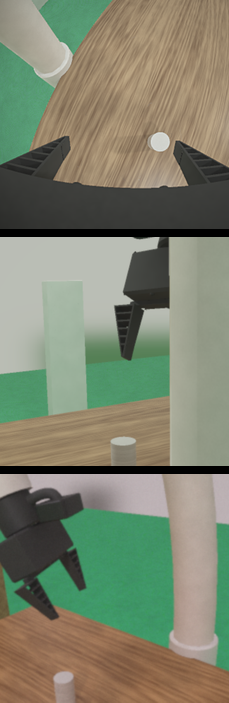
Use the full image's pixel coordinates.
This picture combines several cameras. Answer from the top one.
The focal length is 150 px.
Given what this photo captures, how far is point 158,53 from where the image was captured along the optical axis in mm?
287

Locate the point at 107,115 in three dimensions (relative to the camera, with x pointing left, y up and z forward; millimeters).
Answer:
(13, -2, 276)

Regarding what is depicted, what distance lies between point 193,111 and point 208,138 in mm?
59

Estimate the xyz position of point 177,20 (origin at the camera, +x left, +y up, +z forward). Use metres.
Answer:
(-0.150, 0.232, 0.299)

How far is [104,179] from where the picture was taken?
25.6cm

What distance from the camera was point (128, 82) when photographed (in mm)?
282

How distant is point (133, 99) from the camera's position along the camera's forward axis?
27.5cm

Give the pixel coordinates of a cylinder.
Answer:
(158, 142)

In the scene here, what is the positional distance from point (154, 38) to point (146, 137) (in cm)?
21.2

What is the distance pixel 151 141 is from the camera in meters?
0.212

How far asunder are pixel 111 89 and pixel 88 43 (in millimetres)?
125

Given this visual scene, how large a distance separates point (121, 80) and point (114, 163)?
0.154 m

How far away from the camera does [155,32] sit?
29.8cm

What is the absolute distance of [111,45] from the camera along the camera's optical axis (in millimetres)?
301

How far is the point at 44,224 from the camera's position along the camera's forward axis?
1.24 inches
